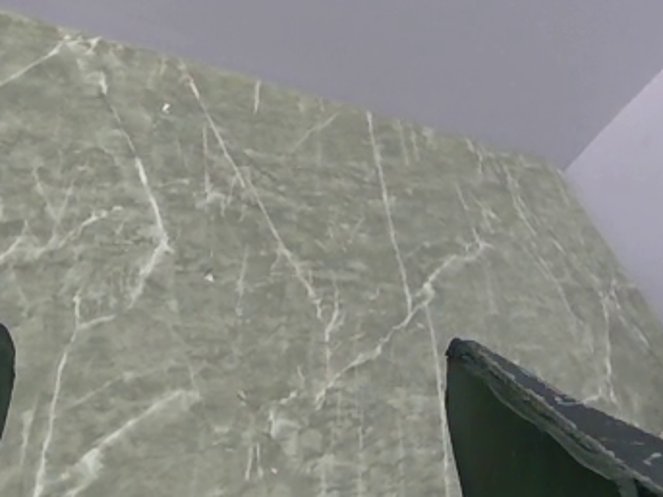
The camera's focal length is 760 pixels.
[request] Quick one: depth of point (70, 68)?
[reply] I'd estimate 65.1 cm.
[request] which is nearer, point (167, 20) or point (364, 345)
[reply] Point (364, 345), by the look of it.
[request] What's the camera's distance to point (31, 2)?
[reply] The camera is 66.4 cm from point (31, 2).
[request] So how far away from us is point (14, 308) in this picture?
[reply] About 45.7 cm.
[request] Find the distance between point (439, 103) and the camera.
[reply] The depth is 92.9 cm.
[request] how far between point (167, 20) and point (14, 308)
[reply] I'd say 37.3 cm.
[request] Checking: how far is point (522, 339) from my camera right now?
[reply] Its depth is about 74.3 cm.
